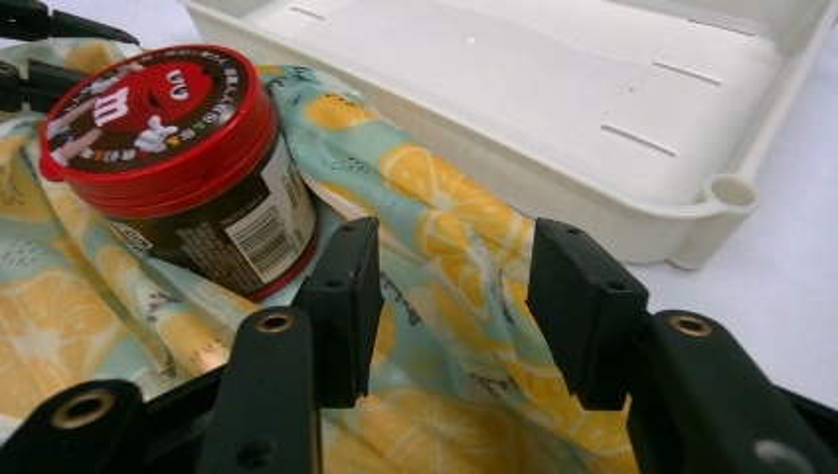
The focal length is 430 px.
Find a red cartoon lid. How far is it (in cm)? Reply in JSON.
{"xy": [161, 121], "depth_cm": 11.9}
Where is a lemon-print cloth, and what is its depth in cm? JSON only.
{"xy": [469, 409], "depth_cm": 13.3}
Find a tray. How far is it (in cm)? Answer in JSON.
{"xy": [603, 105], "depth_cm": 21.5}
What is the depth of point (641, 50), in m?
0.239
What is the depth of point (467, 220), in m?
0.134
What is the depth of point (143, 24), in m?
0.311
